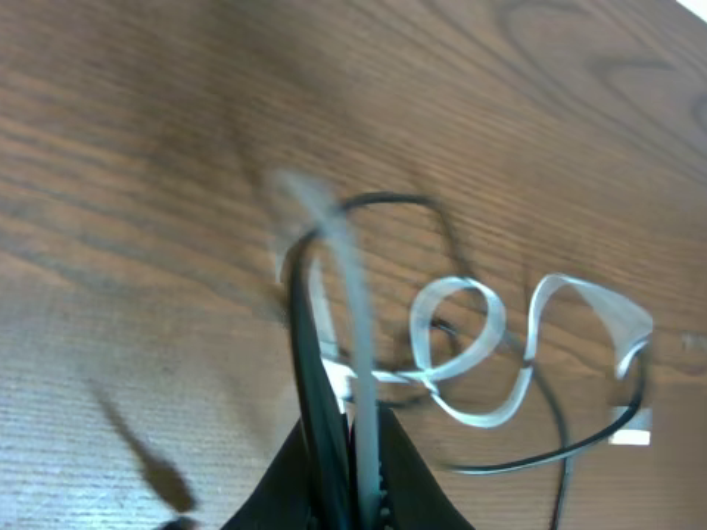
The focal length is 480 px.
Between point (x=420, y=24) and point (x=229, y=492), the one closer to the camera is point (x=229, y=492).
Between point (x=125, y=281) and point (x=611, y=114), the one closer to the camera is point (x=125, y=281).
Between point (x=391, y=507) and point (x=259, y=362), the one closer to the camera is point (x=391, y=507).
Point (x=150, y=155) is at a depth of 243 mm.
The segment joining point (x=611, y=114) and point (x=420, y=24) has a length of 192 mm.
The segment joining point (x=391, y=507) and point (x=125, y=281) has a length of 212 mm.
